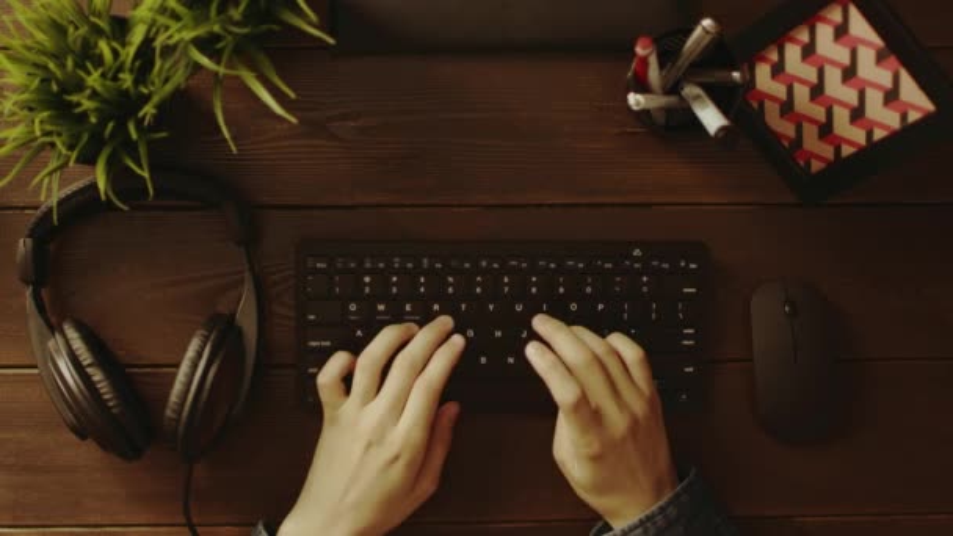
Planning a pinch grasp on the black over-ear headphones: how wide is it in cm? Tell me briefly.
15.1cm or so.
how long is the thing, the headphone ear cup seen at x=110, y=387
[cm] Tell me briefly.
Around 10.0cm long.
More than 7cm wide: is that true of the headphone headband seen at x=137, y=190?
Yep
Width of the pen holder cup seen at x=713, y=91 please. [cm] Tell me briefly.
Something like 7.7cm.
Figure out the length of the black rectangular object seen at x=505, y=307. [cm] Tell me briefly.
Probably 28.2cm.
